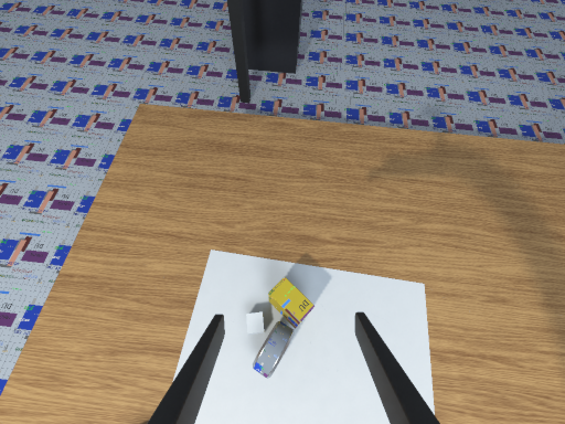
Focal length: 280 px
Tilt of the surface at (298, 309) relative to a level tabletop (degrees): 0
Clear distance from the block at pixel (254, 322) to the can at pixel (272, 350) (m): 0.012
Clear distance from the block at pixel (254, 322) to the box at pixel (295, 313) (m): 0.024
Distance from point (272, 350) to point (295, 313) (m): 0.066
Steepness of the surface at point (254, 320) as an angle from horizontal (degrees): 0
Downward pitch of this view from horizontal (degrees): 63
